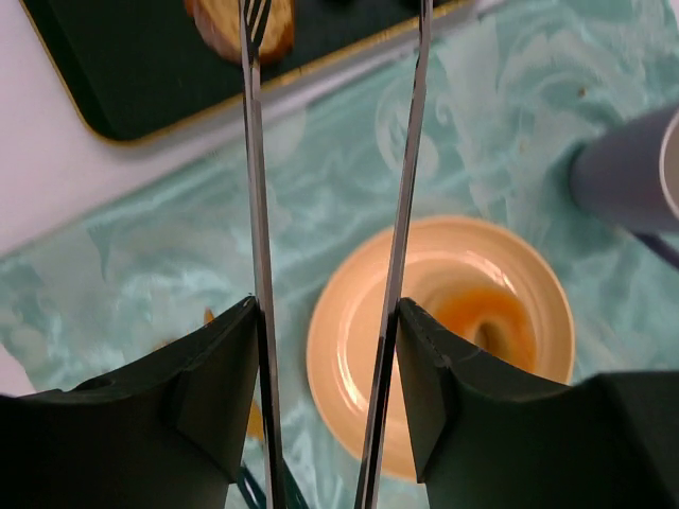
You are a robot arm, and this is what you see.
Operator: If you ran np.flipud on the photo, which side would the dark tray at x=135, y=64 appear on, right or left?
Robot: Left
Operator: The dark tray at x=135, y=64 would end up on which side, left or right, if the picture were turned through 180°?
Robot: Right
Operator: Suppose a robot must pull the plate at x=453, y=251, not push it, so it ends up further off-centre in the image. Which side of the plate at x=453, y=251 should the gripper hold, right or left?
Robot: Right
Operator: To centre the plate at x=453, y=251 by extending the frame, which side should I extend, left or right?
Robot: Right
